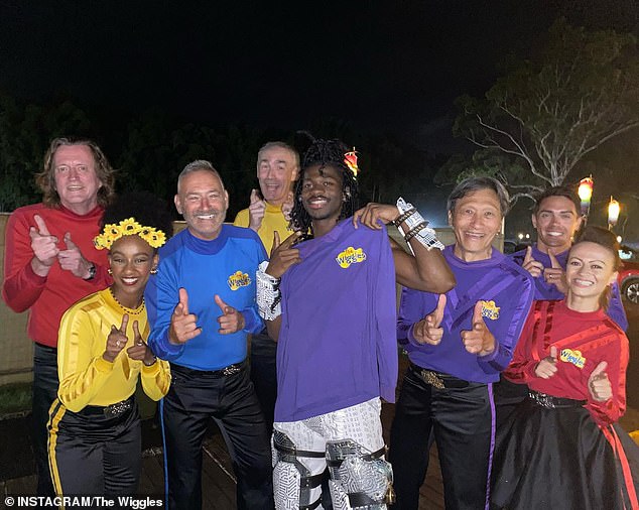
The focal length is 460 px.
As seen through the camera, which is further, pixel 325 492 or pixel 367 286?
pixel 325 492

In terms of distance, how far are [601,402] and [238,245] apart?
2.32 metres

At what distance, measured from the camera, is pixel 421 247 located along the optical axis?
7.74ft

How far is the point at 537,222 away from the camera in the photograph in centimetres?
345

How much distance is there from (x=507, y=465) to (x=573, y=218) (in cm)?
179

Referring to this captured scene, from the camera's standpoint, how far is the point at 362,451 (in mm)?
2330

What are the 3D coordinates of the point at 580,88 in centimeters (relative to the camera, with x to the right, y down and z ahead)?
(1172, -750, 2052)

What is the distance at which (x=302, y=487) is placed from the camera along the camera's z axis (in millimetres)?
2428

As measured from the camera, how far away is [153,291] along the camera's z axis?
274cm

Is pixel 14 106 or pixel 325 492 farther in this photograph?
pixel 14 106

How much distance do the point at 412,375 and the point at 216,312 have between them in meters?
1.29

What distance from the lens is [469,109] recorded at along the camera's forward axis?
77.5 feet

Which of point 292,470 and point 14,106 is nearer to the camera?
point 292,470

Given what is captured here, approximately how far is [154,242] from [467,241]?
1.90 meters

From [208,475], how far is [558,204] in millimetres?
3749

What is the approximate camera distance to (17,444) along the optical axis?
4.72 meters

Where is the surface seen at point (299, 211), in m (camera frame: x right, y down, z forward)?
(-0.13, -0.28, 2.96)

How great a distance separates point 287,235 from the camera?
389 centimetres

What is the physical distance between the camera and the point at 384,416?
5.52 m

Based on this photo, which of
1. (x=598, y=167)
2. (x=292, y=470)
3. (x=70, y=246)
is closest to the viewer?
(x=292, y=470)

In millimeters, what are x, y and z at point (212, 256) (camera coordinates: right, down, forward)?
(-681, 10, 2896)

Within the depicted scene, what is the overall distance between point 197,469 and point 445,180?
25.2m

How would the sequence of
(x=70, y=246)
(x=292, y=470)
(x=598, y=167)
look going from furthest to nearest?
(x=598, y=167) → (x=70, y=246) → (x=292, y=470)
